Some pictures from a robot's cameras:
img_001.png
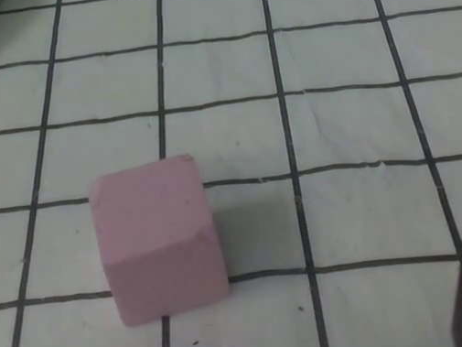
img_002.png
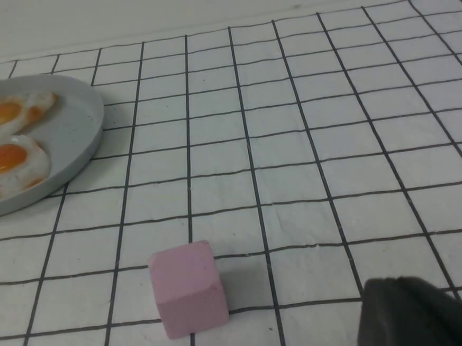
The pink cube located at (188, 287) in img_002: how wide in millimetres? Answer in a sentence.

To fit around the pink cube located at (188, 287) in img_002, the fingers should spread 35 millimetres.

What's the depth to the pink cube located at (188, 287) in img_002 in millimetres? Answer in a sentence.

The distance between the lens and the pink cube located at (188, 287) in img_002 is 242 millimetres.

